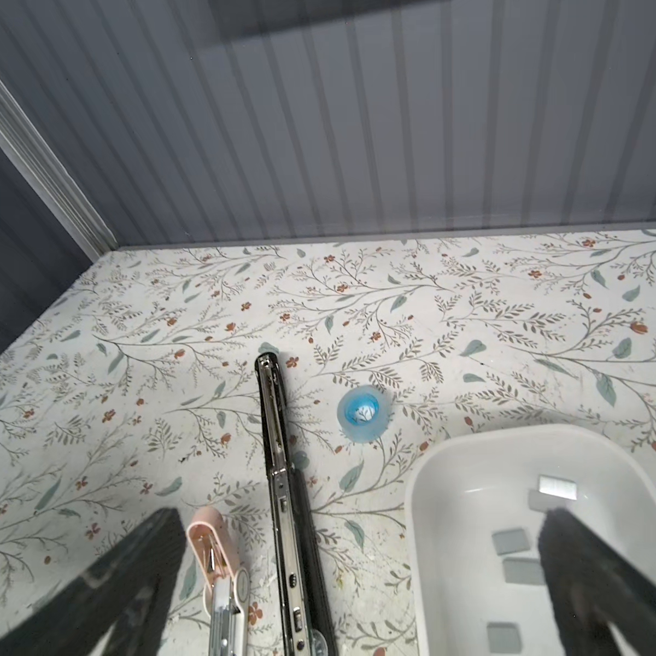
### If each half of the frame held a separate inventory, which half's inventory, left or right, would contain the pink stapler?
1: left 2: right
1

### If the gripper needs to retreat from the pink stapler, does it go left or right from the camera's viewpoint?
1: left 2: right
2

